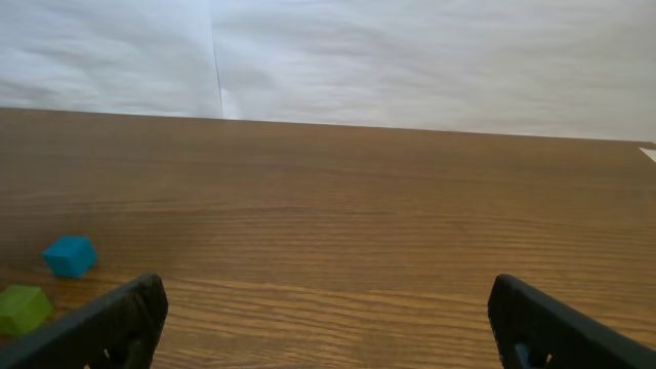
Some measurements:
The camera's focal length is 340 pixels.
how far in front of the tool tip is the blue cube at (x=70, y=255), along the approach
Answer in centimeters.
16.0 cm from the fingertips.

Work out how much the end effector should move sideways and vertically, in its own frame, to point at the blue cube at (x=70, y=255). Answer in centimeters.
Move 23.7 cm left and 12.5 cm down.

